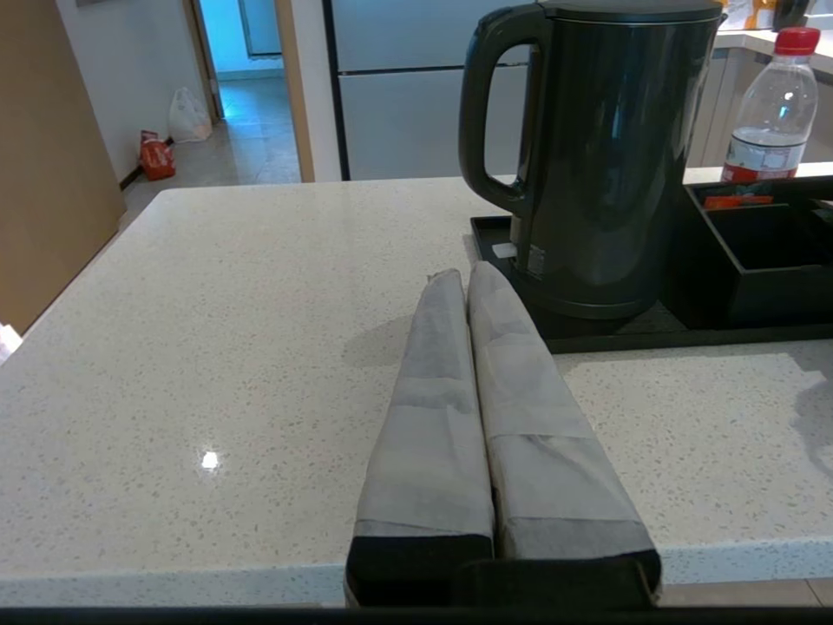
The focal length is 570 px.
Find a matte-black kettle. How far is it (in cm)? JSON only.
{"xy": [618, 62], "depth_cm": 39.1}
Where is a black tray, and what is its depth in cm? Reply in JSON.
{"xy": [572, 335], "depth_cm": 49.2}
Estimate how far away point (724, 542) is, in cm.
32.6
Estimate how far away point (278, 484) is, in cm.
36.9
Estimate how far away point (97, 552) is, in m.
0.33
